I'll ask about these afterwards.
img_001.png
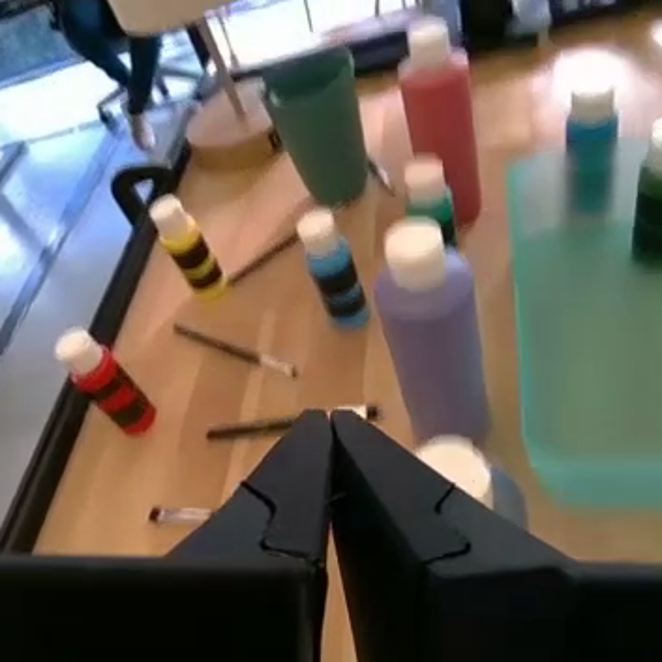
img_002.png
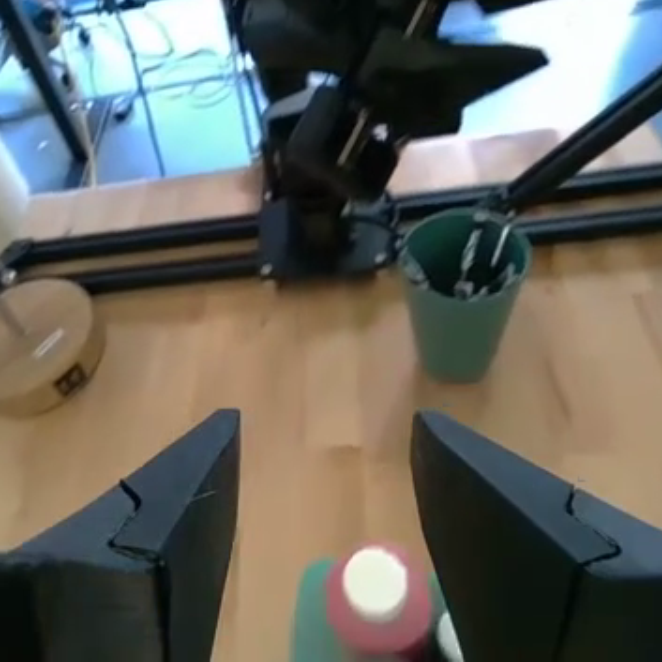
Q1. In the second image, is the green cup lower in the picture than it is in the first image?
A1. yes

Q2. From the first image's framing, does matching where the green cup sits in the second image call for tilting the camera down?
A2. no

